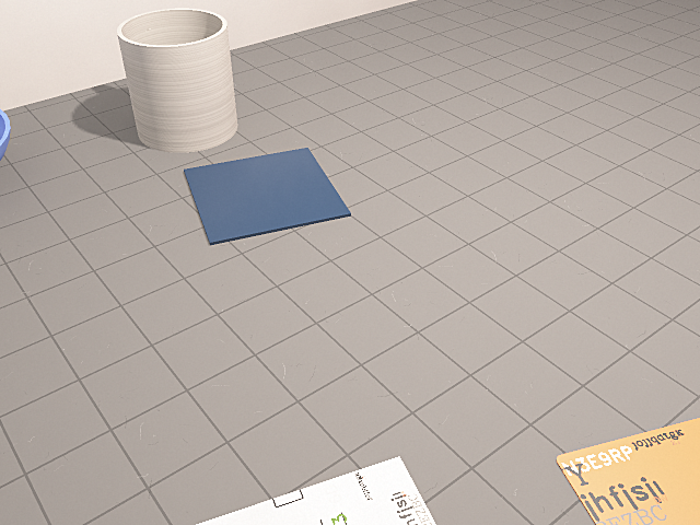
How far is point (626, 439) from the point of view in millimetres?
312

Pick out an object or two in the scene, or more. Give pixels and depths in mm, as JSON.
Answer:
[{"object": "tile", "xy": [263, 195], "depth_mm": 464}, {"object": "mug", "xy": [179, 79], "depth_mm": 477}]

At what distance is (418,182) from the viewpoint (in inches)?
18.95

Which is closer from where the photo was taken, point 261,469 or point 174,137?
point 261,469

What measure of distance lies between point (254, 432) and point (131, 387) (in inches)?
2.63

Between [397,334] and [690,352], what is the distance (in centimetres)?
14.9

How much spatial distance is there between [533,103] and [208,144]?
0.267 metres

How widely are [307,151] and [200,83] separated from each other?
88 mm

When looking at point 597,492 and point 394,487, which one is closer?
point 394,487

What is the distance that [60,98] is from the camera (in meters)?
0.581

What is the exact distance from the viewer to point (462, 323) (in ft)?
1.218

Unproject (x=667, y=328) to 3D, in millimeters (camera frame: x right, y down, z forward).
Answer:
(167, 35, 369)

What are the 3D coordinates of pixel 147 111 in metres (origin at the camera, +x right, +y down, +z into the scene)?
(-0.144, -0.107, 0.496)

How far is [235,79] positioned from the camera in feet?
2.010

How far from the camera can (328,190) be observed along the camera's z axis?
18.43 inches

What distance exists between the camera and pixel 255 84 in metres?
0.604

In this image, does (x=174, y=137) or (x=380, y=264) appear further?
(x=174, y=137)

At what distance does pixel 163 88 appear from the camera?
480mm
